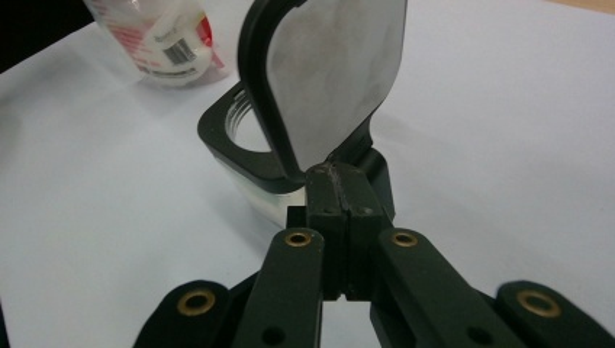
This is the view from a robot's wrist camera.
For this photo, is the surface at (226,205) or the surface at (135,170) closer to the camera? The surface at (226,205).
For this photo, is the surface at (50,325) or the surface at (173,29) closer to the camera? The surface at (50,325).
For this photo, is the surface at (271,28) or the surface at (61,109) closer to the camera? The surface at (271,28).
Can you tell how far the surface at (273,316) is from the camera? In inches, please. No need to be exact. Around 2 in.
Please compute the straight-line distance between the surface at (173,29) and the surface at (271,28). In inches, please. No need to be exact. Around 10 in.
